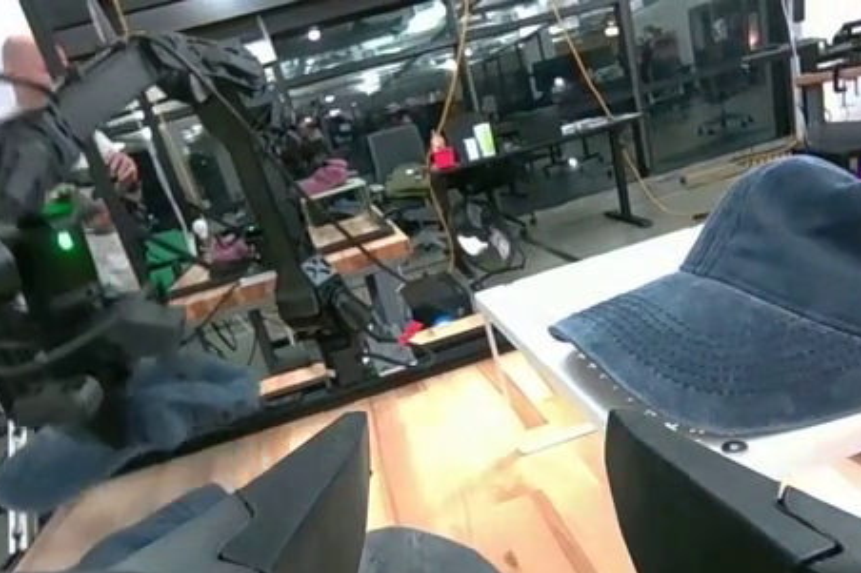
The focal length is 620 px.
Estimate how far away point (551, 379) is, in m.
0.351
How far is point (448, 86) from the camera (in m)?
4.988
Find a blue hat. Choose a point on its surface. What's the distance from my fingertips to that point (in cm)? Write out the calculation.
Where the fingertips would meet: at (502, 442), depth: about 10.9 cm
Blue hat: at (854, 284), depth: about 24.7 cm
Forward = object depth - fingertip depth = 24.7 - 10.9 = 13.8 cm
Right of the fingertips: about 15.5 cm
Down from the fingertips: about -4.0 cm
Straight-line distance = sqrt(forward^2 + right^2 + down^2) = sqrt(13.8^2 + 15.5^2 + (-4.0)^2) = 21.1 cm
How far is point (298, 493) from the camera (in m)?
0.074
